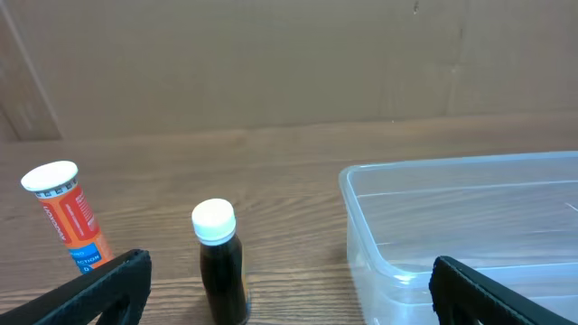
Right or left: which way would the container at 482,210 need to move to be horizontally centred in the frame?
left
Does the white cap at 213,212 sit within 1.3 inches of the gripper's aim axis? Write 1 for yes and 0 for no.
0
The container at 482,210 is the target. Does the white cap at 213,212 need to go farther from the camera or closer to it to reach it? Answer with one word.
farther
